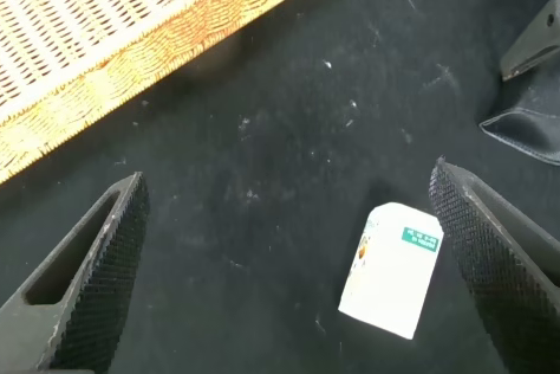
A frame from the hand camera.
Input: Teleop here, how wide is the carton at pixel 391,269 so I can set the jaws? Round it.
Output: Approx. 5 centimetres.
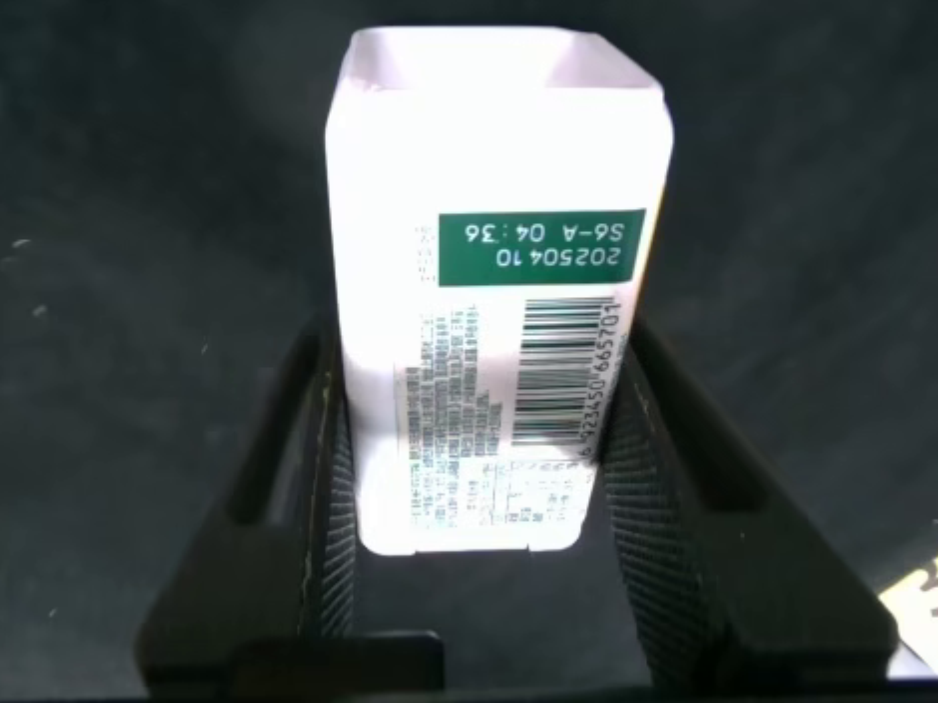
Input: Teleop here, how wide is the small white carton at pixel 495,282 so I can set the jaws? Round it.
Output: Approx. 4 centimetres.
